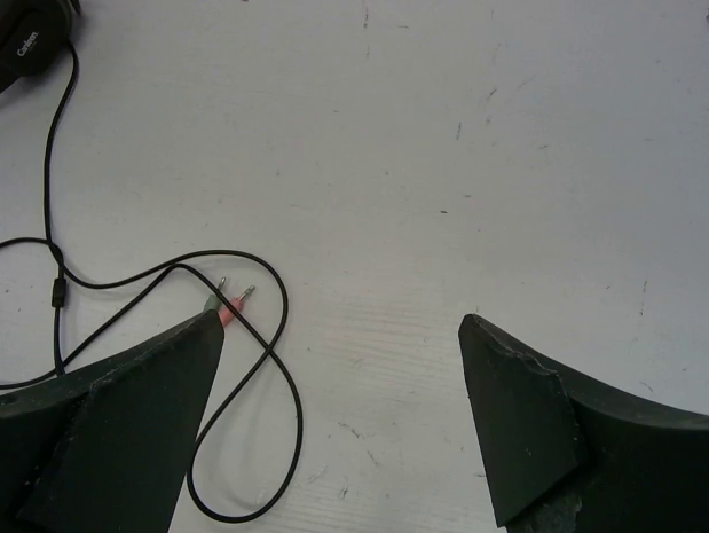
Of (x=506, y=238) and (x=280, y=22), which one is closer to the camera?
(x=506, y=238)

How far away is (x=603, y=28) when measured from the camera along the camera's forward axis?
36.2 cm

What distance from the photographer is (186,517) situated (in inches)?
10.66

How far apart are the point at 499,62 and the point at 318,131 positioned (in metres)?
0.156

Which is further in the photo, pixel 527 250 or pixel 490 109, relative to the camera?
pixel 490 109

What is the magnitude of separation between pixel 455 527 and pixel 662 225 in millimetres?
243

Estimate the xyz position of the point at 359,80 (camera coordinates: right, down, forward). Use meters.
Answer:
(0.004, -0.150, 0.364)

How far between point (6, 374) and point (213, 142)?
0.221 m

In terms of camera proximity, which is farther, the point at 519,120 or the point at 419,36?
the point at 419,36

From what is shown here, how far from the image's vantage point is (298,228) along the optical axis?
12.84 inches

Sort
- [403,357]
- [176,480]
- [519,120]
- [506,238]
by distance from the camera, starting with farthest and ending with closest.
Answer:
[519,120]
[506,238]
[403,357]
[176,480]

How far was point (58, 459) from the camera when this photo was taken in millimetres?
67

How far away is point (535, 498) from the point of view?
0.292 ft

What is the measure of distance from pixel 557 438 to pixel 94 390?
8.5 cm

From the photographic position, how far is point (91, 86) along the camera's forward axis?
0.383 m

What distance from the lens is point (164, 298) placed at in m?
0.317

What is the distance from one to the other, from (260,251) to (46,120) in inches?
8.90

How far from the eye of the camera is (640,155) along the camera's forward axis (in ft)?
1.063

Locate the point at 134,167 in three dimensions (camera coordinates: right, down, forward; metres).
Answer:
(-0.173, -0.078, 0.354)

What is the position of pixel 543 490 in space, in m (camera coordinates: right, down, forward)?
(0.037, 0.044, 0.085)

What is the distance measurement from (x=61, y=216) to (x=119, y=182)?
51 millimetres

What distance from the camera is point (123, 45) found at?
1.295ft

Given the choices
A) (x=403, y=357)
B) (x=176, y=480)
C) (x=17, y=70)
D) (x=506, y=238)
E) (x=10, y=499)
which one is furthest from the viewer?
(x=17, y=70)
